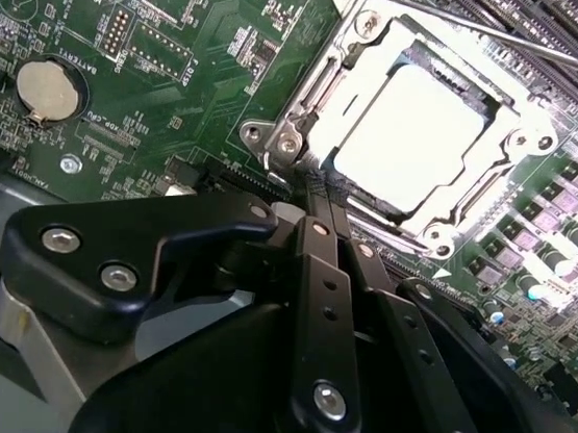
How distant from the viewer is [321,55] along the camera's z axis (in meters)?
0.14

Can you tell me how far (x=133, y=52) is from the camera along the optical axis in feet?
0.45

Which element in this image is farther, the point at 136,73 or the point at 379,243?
the point at 379,243

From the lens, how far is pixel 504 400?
0.278 feet

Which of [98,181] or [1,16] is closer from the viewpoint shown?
[1,16]

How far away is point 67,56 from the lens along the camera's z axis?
13.7 centimetres

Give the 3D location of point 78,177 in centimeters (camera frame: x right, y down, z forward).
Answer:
(-8.1, -1.5, 15.7)

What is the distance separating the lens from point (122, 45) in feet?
0.45

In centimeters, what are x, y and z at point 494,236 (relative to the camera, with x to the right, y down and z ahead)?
(8.6, 0.9, 17.4)

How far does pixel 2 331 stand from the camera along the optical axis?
0.244 ft

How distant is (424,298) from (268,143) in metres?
0.08

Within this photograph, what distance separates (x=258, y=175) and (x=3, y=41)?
0.10 m

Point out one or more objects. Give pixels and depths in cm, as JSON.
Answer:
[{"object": "thin lever rod", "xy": [512, 40], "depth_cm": 13.7}, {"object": "cpu cover", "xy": [317, 95], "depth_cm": 14.0}, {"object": "green motherboard", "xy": [161, 116], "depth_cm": 14.8}]

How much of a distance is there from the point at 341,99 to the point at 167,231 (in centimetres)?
8.0

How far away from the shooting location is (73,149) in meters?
0.15

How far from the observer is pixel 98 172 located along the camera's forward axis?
0.16 meters

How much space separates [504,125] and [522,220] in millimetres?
47

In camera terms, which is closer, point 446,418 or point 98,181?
point 446,418
